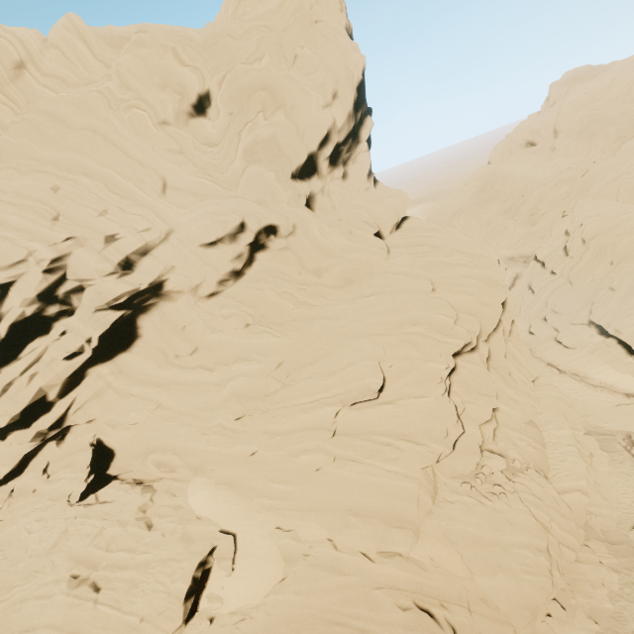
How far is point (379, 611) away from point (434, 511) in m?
5.45

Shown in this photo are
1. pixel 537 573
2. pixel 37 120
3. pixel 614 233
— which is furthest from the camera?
pixel 614 233

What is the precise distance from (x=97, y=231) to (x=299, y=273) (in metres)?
13.4

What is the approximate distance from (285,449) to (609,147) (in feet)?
285

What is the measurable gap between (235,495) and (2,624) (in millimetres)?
10889

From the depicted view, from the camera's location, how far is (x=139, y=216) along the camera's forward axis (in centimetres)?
2095

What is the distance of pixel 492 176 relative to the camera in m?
73.7

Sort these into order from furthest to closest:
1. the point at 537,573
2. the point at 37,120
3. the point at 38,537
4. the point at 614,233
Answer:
the point at 614,233 → the point at 37,120 → the point at 38,537 → the point at 537,573

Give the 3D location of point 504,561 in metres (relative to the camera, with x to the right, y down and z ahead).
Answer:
(9.23, 12.01, 15.59)

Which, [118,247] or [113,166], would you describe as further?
[113,166]

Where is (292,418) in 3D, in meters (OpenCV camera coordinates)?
(-1.48, 6.19, 19.31)

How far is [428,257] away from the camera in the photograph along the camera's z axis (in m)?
25.5

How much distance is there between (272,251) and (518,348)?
878 inches

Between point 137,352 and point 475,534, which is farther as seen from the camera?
point 137,352

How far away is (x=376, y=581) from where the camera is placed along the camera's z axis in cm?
1424

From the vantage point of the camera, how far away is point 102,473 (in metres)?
20.3

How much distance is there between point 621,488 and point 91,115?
47255mm

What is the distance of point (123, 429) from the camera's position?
67.6ft

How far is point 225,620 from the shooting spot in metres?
14.3

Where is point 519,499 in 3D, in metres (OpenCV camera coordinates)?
(11.51, 10.39, 18.02)

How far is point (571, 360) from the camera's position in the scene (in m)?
36.1

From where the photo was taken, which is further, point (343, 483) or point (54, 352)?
point (54, 352)

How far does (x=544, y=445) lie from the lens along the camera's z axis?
22.6 m
